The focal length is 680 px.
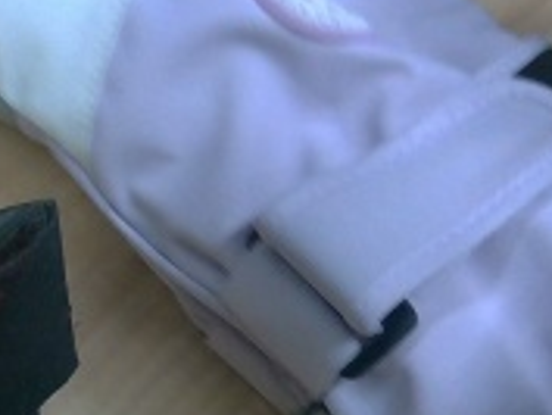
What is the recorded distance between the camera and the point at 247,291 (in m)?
0.12

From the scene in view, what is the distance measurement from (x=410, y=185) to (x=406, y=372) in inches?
1.29

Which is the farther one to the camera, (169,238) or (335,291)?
(169,238)

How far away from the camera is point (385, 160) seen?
123 millimetres

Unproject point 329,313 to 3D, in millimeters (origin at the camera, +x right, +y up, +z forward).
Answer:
(9, -18, 112)

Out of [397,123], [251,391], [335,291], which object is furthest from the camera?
[251,391]

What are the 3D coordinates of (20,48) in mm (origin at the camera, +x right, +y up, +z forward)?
(-52, 33, 144)

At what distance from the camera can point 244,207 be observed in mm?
128

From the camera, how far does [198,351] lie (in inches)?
6.71

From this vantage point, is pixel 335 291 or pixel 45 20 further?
pixel 45 20

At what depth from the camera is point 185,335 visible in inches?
6.78

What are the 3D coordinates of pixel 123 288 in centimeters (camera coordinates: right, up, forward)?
(-3.9, -2.1, 17.7)

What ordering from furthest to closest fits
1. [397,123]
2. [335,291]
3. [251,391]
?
[251,391]
[397,123]
[335,291]

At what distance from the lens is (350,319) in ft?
0.35

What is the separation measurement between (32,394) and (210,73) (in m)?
0.08

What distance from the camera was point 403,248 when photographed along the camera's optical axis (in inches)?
4.39

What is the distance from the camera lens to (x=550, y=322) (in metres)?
0.12

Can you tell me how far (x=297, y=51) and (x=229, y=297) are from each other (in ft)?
0.17

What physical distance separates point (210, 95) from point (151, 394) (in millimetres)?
73

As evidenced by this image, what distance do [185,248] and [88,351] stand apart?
2.02 inches

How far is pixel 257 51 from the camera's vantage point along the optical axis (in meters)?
0.14

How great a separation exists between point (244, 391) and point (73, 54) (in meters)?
0.09
